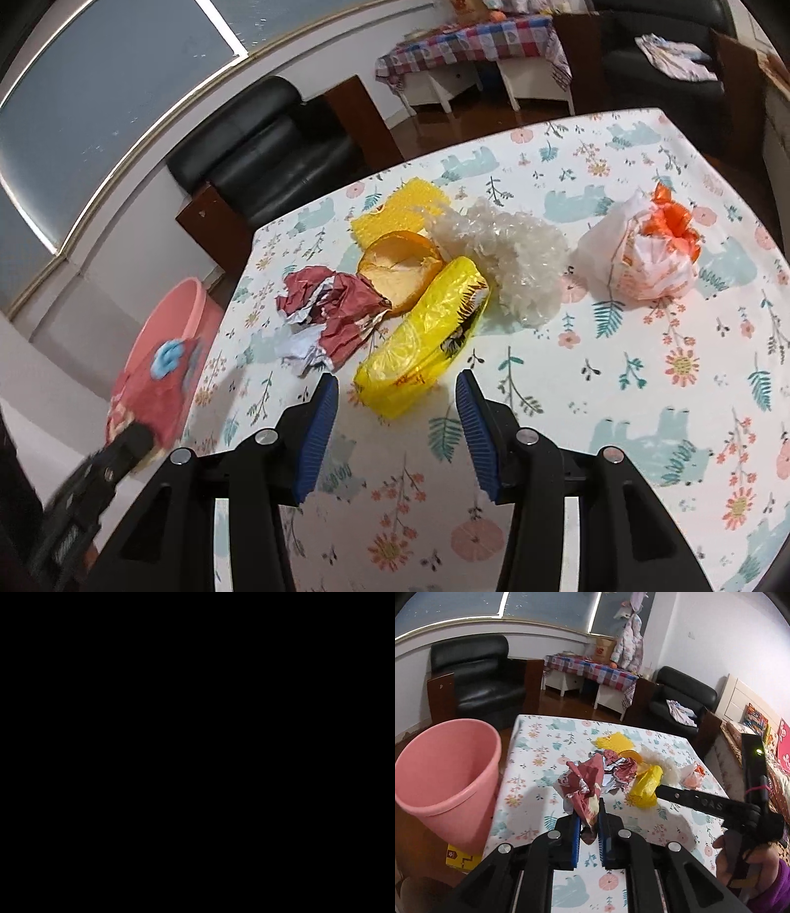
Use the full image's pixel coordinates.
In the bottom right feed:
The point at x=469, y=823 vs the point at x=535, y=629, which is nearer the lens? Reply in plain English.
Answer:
The point at x=469, y=823 is nearer.
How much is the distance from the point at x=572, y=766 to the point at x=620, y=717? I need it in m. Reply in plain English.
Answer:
Close to 1.843 metres.
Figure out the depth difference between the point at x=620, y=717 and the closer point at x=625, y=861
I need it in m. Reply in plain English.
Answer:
1.817 metres behind.
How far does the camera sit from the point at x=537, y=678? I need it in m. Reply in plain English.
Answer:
I'd estimate 1.145 metres.
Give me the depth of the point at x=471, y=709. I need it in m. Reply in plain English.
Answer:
I'd say 0.775 metres.
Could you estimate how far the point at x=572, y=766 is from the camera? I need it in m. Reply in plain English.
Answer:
About 0.118 metres from the camera.
